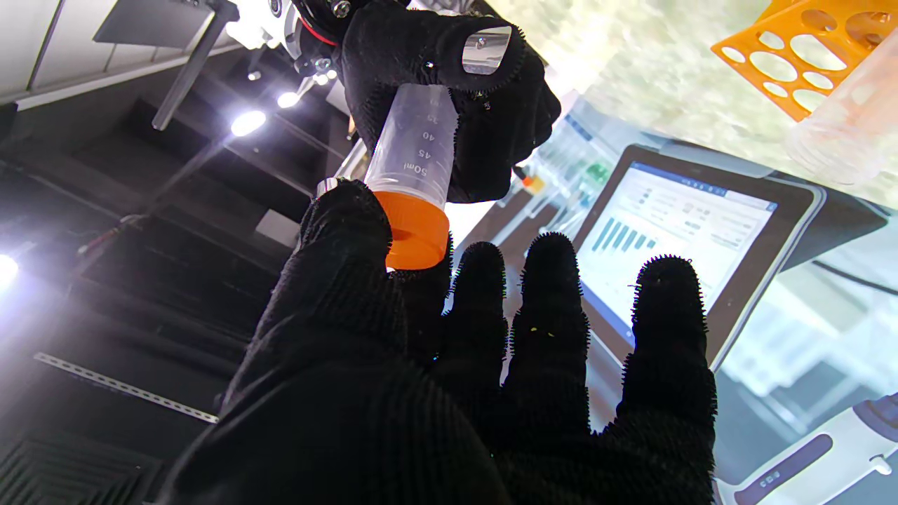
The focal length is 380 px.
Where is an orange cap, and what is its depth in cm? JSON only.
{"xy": [419, 221], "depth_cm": 12.8}
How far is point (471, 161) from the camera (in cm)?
15.6
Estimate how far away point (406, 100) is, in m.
0.151
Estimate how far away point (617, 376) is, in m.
0.612
